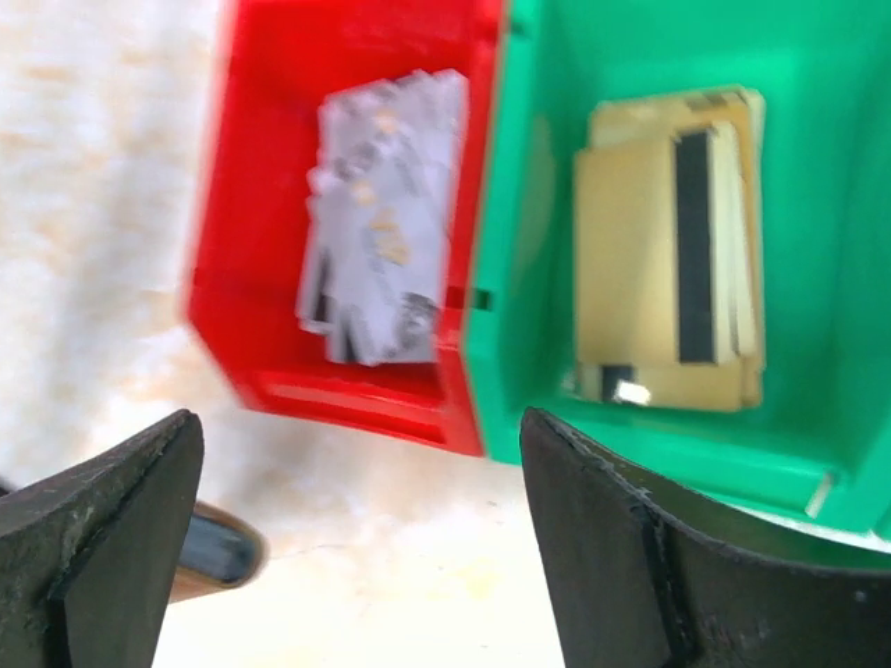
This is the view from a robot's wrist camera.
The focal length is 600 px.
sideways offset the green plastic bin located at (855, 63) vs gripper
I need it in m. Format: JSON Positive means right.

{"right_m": 0.170}

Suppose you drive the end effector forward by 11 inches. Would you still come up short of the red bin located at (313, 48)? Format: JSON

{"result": false}

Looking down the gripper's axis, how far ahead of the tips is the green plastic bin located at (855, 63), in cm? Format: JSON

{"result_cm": 12.5}

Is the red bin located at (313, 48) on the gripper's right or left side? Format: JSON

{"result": "left"}

